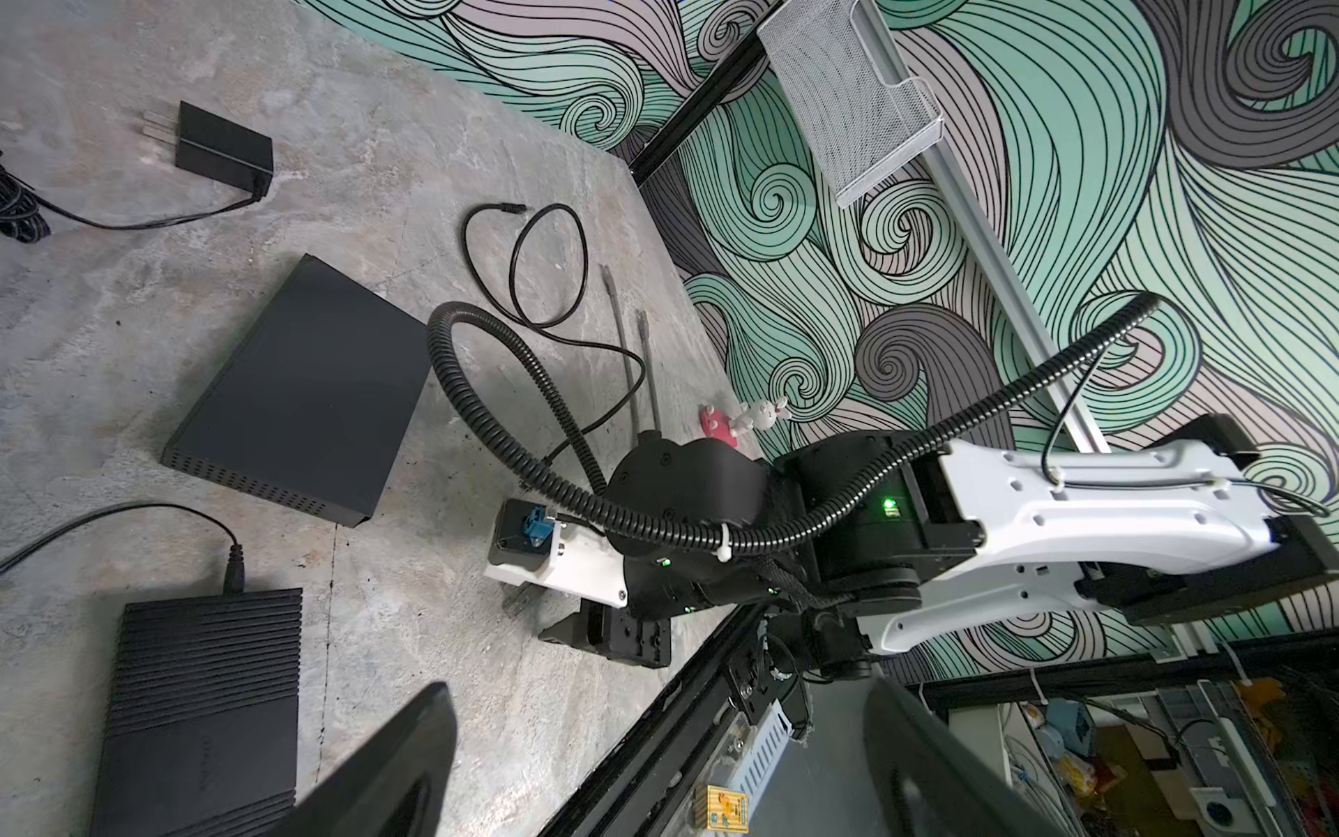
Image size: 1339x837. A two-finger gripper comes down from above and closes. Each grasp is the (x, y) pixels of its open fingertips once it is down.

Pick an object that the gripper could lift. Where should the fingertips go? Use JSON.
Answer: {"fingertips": [[148, 151], [284, 199]]}

